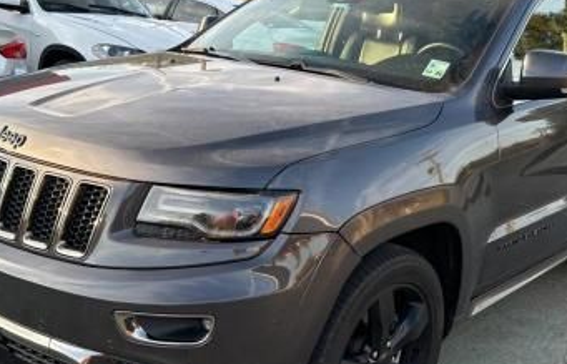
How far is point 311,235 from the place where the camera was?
2372 millimetres

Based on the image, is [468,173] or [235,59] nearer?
[468,173]

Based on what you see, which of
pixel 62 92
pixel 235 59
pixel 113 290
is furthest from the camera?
pixel 235 59

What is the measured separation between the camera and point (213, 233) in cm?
232

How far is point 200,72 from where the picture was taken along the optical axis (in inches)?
132

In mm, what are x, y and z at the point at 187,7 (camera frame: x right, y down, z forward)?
(-1545, -2814, 13531)

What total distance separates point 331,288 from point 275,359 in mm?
267

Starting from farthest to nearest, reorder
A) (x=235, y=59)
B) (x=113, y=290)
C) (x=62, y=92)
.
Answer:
(x=235, y=59) > (x=62, y=92) > (x=113, y=290)

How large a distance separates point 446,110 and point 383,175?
1.77 ft

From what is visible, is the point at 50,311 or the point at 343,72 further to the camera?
the point at 343,72

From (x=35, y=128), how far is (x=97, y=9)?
20.7 feet

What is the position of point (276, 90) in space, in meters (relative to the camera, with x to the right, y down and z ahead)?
(-0.02, -0.34, 3.05)

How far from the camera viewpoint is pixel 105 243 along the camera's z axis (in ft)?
7.65

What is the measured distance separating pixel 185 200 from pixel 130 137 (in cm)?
28

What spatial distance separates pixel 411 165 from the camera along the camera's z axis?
2.73 m

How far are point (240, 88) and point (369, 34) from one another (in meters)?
0.86

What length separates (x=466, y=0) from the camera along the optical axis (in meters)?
3.63

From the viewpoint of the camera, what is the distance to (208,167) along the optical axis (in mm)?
2351

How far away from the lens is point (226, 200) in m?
2.34

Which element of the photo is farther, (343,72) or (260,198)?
(343,72)

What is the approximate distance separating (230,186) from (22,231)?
26.0 inches

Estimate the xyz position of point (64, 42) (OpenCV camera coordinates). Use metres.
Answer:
(-2.00, -1.27, 7.73)

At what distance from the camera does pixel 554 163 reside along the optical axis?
3.62 metres
